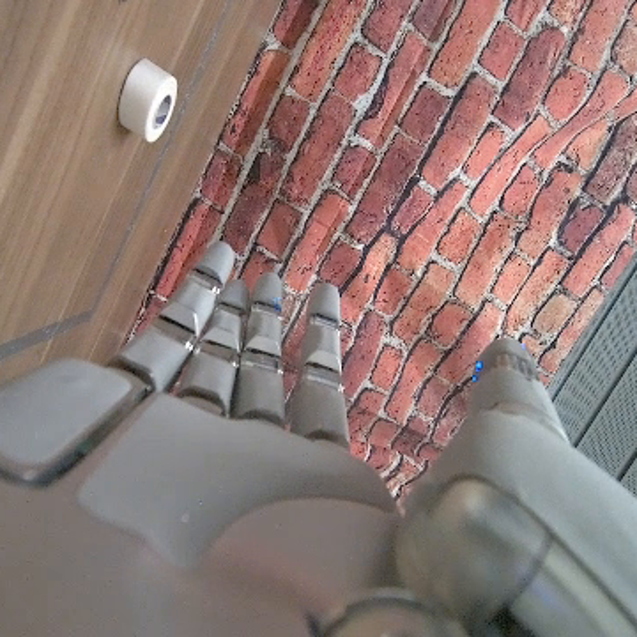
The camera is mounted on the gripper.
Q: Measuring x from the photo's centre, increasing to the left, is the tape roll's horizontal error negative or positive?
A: positive
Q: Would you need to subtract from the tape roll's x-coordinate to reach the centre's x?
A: no
